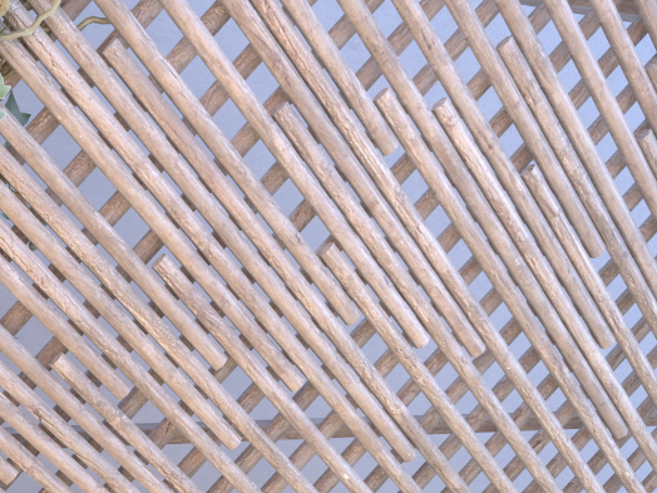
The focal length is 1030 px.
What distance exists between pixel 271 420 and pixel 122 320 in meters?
0.37

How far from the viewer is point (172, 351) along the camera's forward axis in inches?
73.1

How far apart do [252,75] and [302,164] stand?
1.37 m

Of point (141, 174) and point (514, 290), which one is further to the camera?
point (514, 290)

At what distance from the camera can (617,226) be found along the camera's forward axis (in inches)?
89.0

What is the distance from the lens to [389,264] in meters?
2.03

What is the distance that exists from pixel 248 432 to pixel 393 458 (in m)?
0.31

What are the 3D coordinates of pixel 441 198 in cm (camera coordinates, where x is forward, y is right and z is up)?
(207, 21, 8)

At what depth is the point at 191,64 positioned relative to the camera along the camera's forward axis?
322 cm

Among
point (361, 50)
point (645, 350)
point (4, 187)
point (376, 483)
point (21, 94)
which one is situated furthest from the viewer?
point (645, 350)

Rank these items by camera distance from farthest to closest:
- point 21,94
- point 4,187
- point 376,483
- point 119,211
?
point 21,94 > point 376,483 > point 119,211 > point 4,187

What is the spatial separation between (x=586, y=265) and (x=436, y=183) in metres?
0.38

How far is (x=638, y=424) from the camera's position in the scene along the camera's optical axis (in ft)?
7.55

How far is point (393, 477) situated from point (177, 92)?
30.3 inches

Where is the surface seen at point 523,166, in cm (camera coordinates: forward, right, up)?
(221, 37, 14)

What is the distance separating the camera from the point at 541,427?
233 cm

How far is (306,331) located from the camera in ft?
6.43

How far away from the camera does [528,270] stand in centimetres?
216

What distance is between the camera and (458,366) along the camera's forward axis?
210 centimetres

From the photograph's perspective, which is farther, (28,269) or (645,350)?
(645,350)

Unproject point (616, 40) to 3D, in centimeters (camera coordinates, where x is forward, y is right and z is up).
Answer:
(221, 53, 34)

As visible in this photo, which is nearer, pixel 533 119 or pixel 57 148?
pixel 533 119

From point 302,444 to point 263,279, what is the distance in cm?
33
